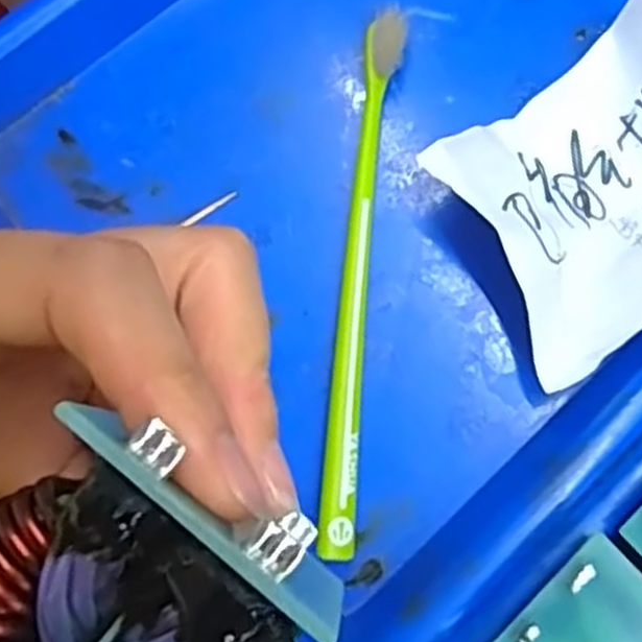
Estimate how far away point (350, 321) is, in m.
0.280
